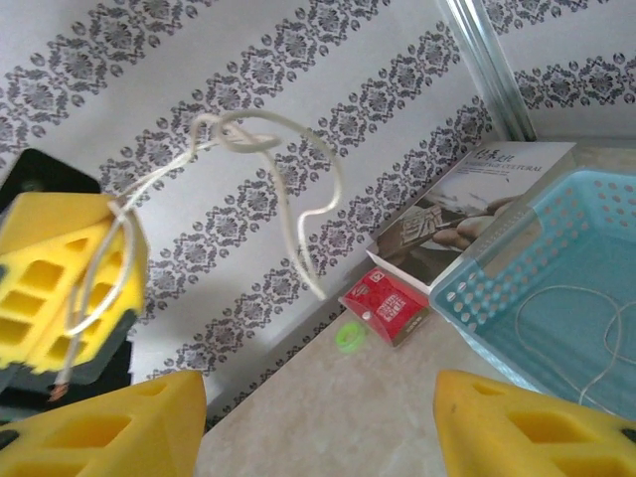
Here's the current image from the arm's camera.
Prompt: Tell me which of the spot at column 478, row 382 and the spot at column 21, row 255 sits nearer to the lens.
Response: The spot at column 478, row 382

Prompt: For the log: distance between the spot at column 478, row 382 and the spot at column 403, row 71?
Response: 60.2 cm

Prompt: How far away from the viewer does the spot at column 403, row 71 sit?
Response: 59.9 cm

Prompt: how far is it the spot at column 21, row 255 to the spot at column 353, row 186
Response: 53.6 cm

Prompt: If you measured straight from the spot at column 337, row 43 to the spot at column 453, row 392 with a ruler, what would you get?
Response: 56.9 cm

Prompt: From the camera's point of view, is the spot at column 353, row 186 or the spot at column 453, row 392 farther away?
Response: The spot at column 353, row 186

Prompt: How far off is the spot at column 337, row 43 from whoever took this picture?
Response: 55.5 cm

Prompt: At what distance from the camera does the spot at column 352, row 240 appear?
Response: 65.1 cm

